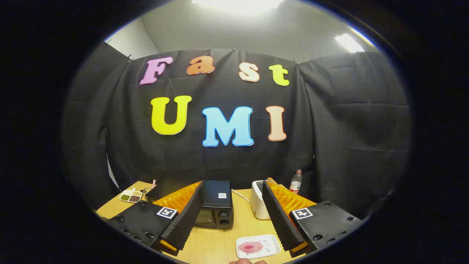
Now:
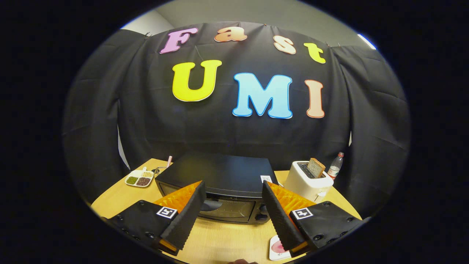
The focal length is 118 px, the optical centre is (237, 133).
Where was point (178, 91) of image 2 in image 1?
[156, 125]
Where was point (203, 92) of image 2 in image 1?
[177, 127]
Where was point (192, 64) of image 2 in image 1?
[167, 99]
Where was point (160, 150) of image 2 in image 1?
[144, 174]
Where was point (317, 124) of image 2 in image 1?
[281, 145]
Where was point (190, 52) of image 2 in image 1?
[165, 86]
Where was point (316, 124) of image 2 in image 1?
[279, 145]
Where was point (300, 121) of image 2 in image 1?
[262, 146]
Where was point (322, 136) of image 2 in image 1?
[288, 155]
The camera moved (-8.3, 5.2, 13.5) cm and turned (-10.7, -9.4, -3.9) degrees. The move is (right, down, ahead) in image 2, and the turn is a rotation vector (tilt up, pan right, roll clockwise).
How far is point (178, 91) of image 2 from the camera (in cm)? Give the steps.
Same point in image 1: (156, 125)
Lens distortion: too large to triangulate
Depth ≈ 61.8 cm
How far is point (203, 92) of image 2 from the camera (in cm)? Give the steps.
Same point in image 1: (177, 127)
Lens distortion: too large to triangulate
Depth ≈ 62.9 cm
